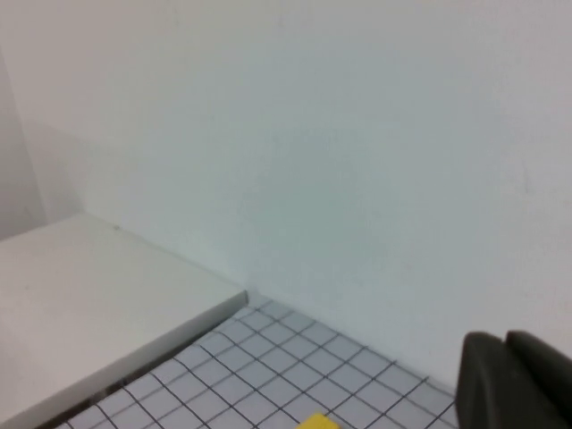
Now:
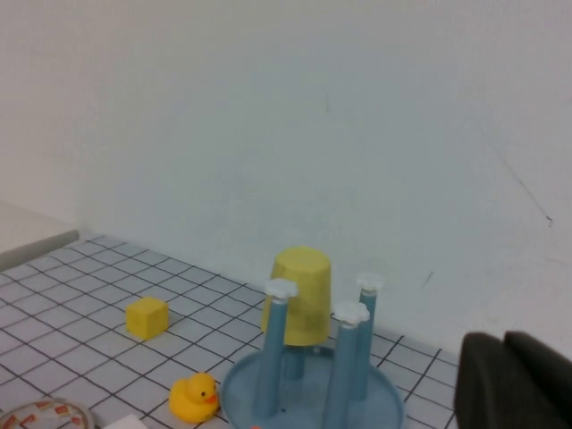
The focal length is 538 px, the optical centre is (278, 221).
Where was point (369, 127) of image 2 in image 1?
out of view
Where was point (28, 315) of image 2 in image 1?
[201, 422]
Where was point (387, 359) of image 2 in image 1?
out of view
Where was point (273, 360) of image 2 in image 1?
out of view
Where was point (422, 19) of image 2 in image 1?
out of view
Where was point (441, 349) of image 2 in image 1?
out of view
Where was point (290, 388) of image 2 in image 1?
out of view
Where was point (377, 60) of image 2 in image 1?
out of view
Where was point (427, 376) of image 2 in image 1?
out of view
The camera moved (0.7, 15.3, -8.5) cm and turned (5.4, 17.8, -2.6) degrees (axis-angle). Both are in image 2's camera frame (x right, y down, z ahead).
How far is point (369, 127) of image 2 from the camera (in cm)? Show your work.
In image 1: out of view, so can't triangulate
Estimated depth: about 56.2 cm
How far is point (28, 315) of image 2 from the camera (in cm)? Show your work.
In image 1: (201, 422)
Lens distortion: small
Without the rotation = (201, 422) rotated by (-5.4, -17.8, 2.6) degrees = (-4, 499)
Disparity in y = 499 - 315 = 184 px
Pixels from centre = 499 - 221 = 278 px
Depth = (focal length * move down - pixels from centre * move ahead) / disparity = (538 * 15.3 - 278 * (-8.5)) / 184 = (8231.4 - (-2363)) / 184 = 10594.4 / 184 = 57.6 cm
